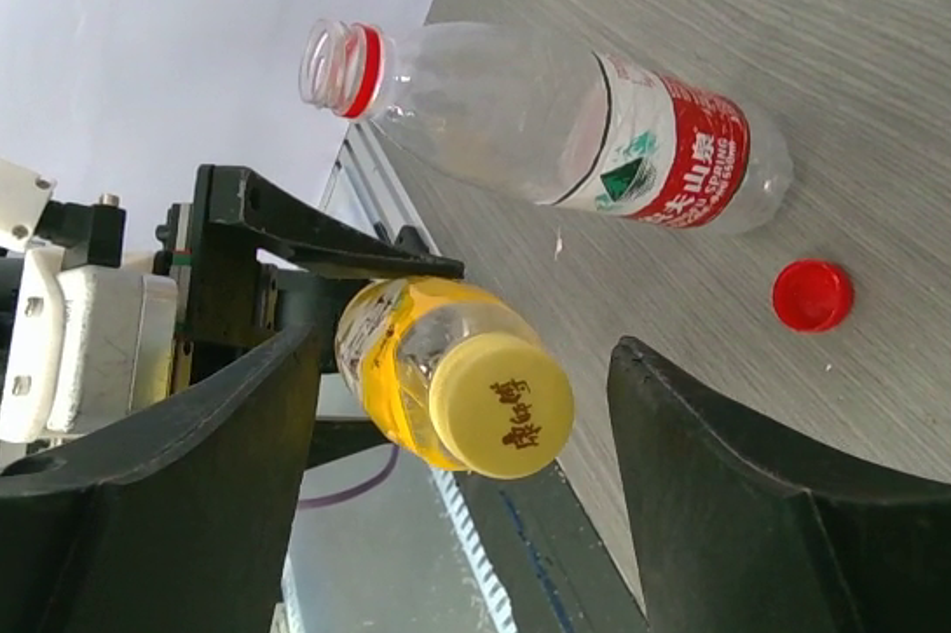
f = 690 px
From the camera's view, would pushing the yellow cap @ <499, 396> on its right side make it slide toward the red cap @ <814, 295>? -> no
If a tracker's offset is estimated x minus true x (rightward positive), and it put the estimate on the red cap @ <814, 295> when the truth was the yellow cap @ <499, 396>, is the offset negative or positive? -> positive
